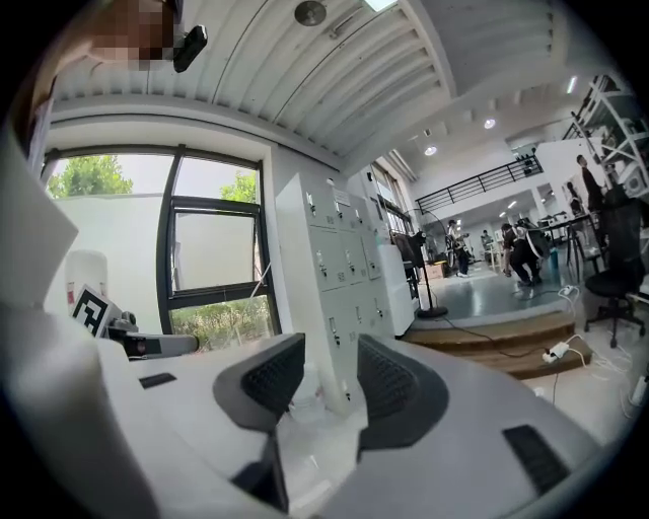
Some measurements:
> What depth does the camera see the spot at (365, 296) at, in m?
1.26 m.
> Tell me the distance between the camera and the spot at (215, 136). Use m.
1.07 m.
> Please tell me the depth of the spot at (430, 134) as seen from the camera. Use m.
3.60 m.
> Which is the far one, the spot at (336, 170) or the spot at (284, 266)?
The spot at (336, 170).
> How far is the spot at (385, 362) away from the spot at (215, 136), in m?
2.00 m.
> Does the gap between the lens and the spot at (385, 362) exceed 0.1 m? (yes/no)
No.
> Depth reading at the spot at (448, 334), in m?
1.27 m.
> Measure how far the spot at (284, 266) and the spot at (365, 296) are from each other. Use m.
0.73 m.
